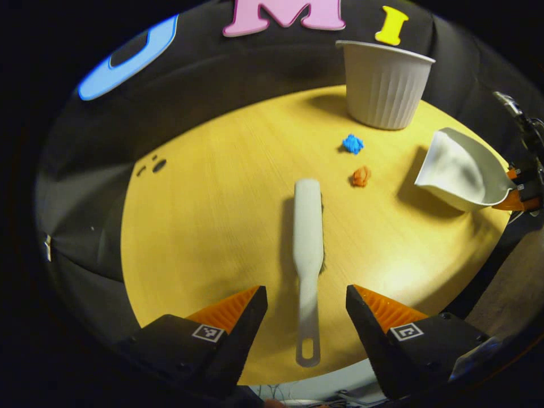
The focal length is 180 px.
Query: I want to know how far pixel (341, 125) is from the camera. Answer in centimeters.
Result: 36.9 centimeters
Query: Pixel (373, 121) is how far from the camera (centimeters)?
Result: 33.0 centimeters
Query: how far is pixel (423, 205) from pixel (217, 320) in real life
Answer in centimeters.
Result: 32.7 centimeters
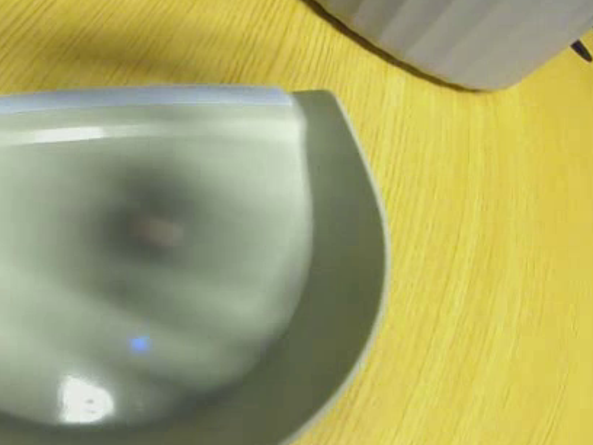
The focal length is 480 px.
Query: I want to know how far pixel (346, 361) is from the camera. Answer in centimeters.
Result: 13.8 centimeters
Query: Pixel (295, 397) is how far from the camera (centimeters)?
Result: 13.6 centimeters
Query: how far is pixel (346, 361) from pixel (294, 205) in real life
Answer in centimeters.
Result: 7.1 centimeters
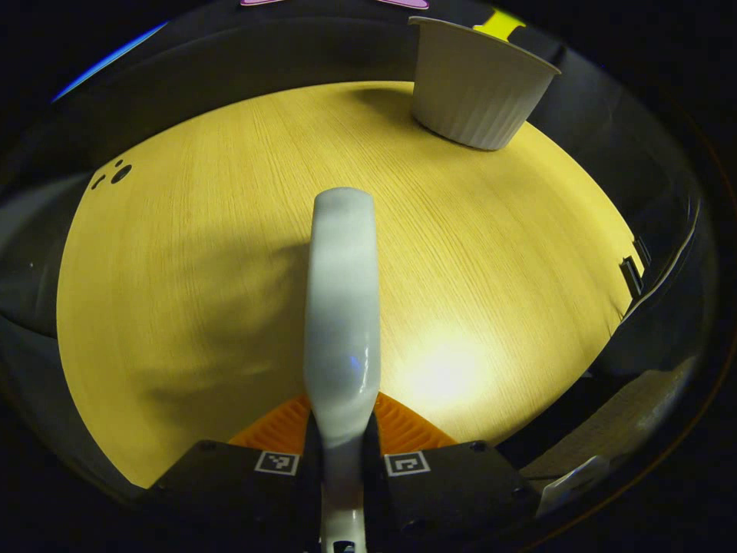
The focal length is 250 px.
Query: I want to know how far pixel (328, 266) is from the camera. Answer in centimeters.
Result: 11.0 centimeters
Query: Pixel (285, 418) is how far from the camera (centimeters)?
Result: 9.5 centimeters
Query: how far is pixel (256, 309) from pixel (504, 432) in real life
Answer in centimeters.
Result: 27.7 centimeters
